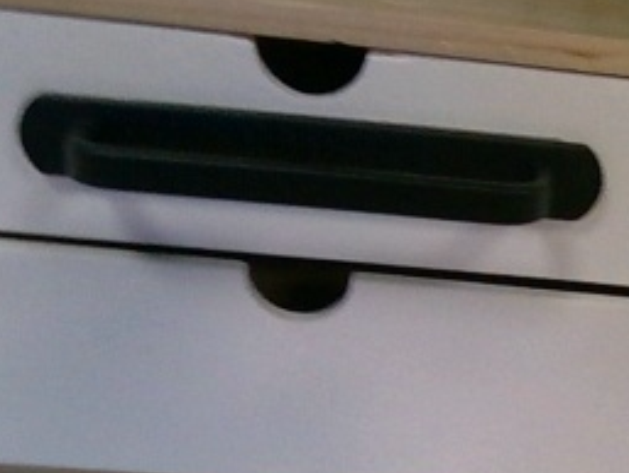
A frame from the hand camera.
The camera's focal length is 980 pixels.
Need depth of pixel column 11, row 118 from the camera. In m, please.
Its depth is about 0.365m.

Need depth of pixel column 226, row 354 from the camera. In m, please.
Its depth is about 0.392m.

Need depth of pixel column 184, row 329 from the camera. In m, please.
Its depth is about 0.389m.

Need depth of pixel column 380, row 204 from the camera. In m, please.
Its depth is about 0.335m.

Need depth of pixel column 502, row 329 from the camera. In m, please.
Its depth is about 0.372m.

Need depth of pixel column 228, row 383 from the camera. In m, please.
Its depth is about 0.397m.

